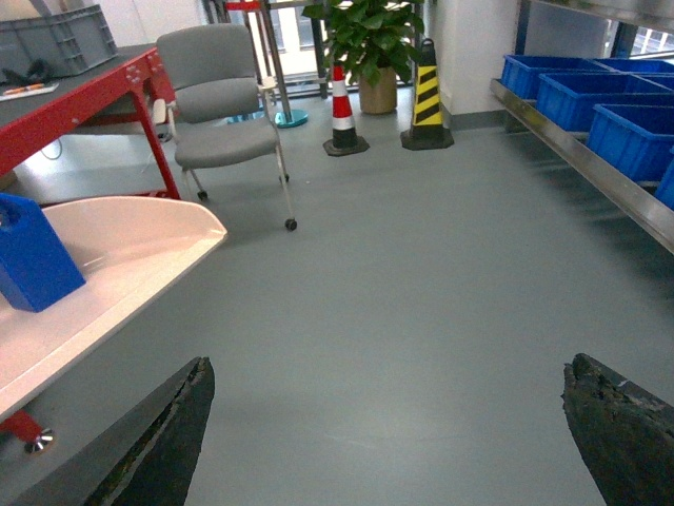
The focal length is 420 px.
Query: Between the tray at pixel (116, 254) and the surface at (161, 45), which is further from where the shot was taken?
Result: The surface at (161, 45).
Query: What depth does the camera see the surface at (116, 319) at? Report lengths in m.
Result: 0.287 m.
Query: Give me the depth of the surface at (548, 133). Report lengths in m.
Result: 2.008 m.
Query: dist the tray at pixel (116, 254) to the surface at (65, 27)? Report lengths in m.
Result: 1.838 m.
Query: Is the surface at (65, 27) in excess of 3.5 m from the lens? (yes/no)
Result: No.
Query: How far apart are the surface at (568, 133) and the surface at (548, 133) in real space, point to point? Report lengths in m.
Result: 0.174 m.
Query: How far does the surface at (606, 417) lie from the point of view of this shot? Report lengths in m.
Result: 0.082 m.
